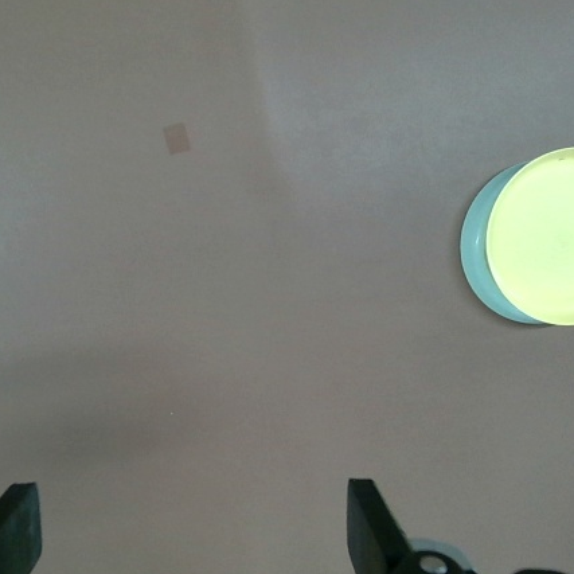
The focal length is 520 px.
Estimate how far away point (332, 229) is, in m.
0.572
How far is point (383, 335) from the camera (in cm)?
58.6
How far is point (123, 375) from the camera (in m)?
0.591
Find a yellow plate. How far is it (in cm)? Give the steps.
Position in the image: (571, 219)
Endpoints: (570, 148), (570, 324)
Apparent size = 324 - 148 = 176 px
Actual size: about 18.4 cm
Distance from the camera = focal length * actual size / apparent size = 520 * 18.4 / 176 = 54.4 cm
